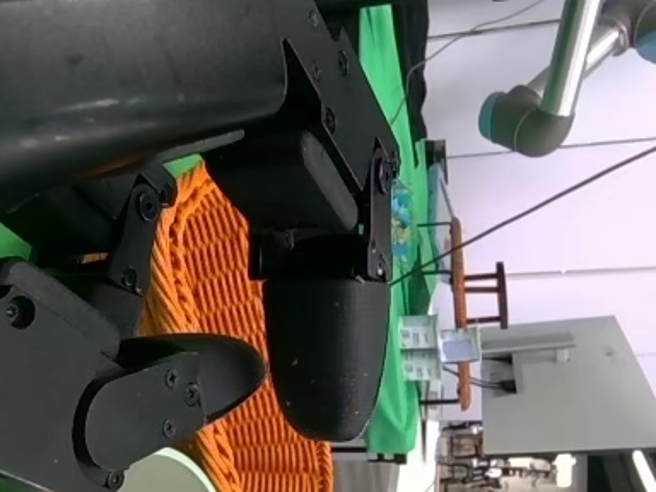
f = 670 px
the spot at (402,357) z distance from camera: 102 centimeters
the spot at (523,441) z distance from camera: 130 centimeters
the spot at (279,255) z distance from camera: 14 centimeters
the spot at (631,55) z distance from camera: 182 centimeters
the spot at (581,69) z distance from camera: 138 centimeters
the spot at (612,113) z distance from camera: 191 centimeters
